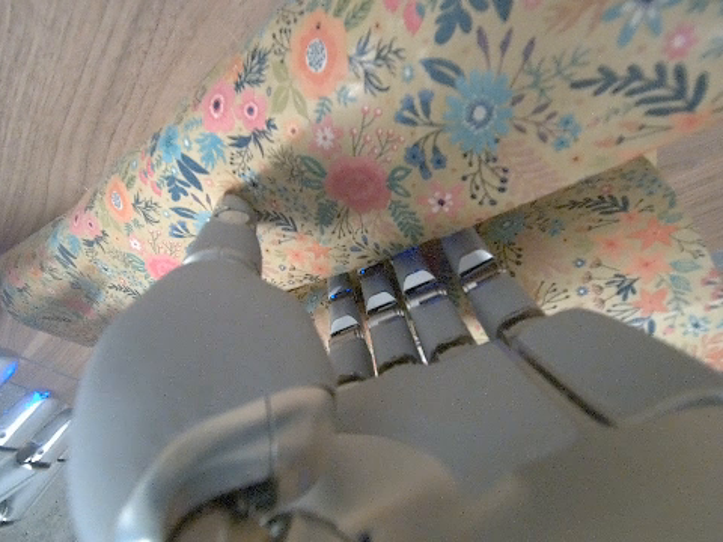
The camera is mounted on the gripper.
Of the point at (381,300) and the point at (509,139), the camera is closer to the point at (509,139).
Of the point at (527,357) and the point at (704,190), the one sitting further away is the point at (704,190).
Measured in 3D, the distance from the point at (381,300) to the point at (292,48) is 3.0in.
